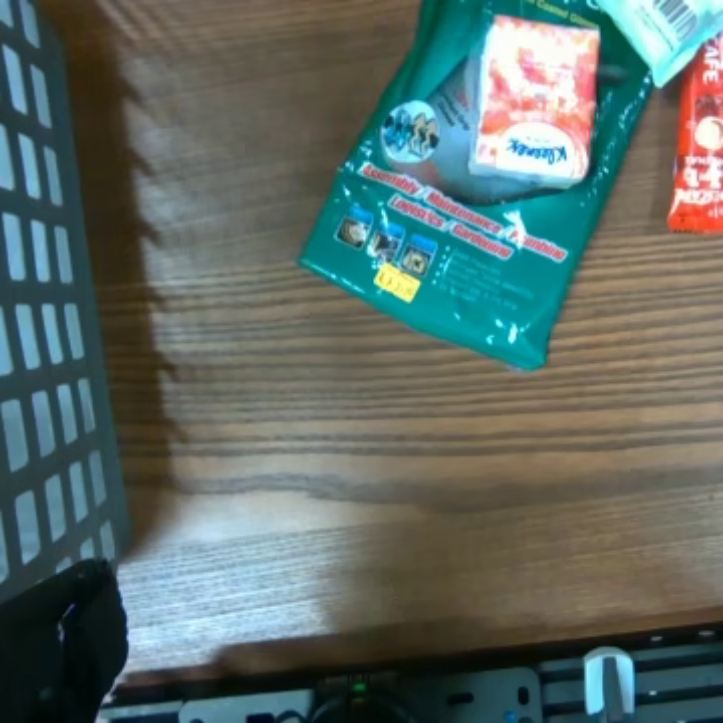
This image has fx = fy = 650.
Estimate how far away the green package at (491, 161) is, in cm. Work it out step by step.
Physical span ≈ 12.6 cm
Endpoints: (373, 115), (603, 205)
Span in the image = sqrt((603 - 373)^2 + (205 - 115)^2) = 247 px
Distance = focal length * physical span / span in the image = 650 * 12.6 / 247 = 33.2 cm
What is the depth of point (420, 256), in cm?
33.2
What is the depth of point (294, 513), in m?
0.371
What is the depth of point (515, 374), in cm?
36.3
